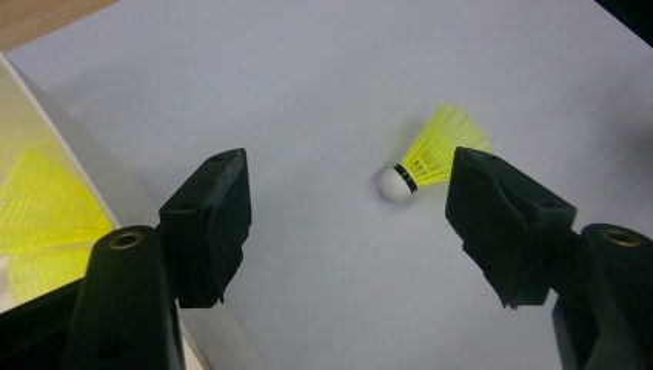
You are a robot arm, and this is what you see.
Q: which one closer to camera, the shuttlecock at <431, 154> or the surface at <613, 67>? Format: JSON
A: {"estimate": "shuttlecock at <431, 154>"}
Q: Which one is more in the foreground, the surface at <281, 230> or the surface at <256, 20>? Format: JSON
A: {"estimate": "surface at <281, 230>"}
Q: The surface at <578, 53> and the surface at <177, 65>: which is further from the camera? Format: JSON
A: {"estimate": "surface at <578, 53>"}
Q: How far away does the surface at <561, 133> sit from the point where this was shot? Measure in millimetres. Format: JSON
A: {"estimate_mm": 324}
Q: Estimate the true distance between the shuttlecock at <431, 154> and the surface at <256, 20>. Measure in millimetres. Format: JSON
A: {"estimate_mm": 206}
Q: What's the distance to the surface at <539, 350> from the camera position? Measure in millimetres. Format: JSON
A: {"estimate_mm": 259}
